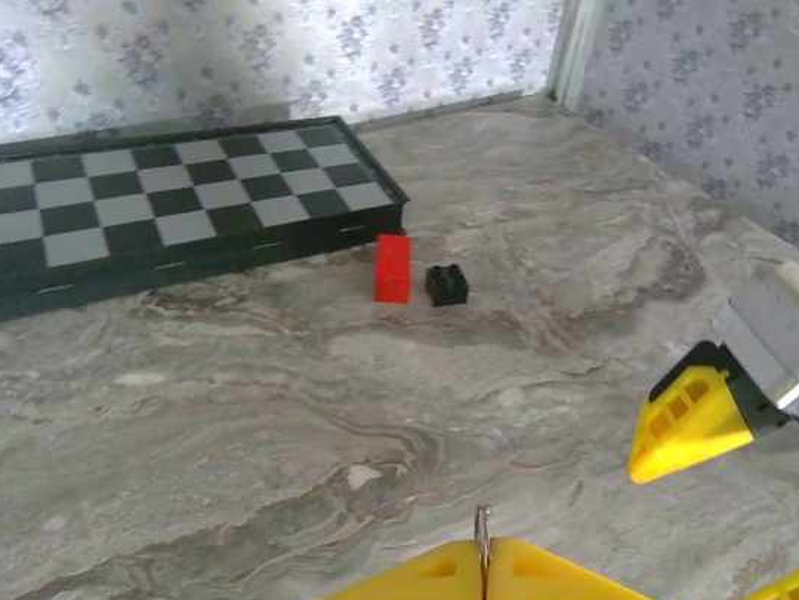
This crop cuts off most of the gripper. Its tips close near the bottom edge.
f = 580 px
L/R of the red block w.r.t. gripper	left
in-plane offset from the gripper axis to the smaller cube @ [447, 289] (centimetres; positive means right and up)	-2.9, -9.4
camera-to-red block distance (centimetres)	49.2
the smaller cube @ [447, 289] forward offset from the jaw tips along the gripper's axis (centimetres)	41.4
